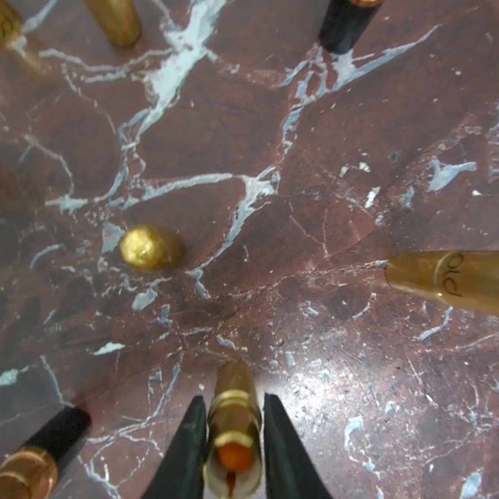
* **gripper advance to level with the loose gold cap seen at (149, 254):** 26mm.
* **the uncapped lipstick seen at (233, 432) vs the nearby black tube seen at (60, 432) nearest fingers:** The uncapped lipstick.
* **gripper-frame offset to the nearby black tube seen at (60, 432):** 72mm left / 28mm down / 9mm forward.
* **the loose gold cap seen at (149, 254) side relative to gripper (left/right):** Left.
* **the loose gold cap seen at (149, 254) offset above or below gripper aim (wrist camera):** 41mm up.
